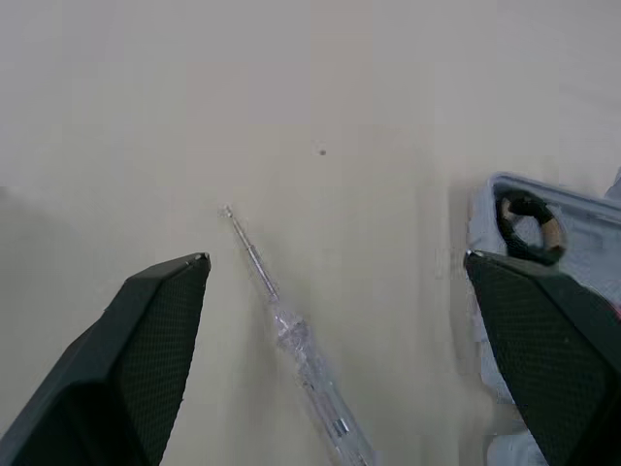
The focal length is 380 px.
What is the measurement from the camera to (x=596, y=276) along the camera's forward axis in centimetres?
22.1

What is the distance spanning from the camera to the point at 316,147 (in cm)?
22.0

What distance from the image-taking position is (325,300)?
180 millimetres

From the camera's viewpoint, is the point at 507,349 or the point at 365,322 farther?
the point at 365,322

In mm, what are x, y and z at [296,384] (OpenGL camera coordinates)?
(-6, -64, -162)

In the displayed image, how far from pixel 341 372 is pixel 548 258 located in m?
0.130

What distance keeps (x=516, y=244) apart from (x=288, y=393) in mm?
141

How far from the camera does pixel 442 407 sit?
0.563ft

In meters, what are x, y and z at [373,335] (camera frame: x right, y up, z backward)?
(0.030, -0.047, -0.179)

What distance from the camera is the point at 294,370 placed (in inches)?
6.45

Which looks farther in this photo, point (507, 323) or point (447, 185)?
point (447, 185)

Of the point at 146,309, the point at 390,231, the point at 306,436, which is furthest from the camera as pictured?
the point at 390,231

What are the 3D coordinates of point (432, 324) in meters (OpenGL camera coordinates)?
(0.061, -0.045, -0.190)

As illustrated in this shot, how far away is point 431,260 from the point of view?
0.206 metres

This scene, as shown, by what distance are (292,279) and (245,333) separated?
0.033m

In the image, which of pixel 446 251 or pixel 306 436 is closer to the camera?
pixel 306 436

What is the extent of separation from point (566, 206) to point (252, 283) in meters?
0.197

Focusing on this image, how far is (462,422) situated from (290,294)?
97 mm

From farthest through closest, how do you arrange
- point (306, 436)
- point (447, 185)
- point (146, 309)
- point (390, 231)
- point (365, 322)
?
point (447, 185), point (390, 231), point (365, 322), point (306, 436), point (146, 309)

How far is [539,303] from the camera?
0.070m

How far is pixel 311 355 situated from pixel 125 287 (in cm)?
11.1

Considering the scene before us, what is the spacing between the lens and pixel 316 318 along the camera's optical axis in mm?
175

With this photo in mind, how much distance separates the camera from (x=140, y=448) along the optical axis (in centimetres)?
6.3
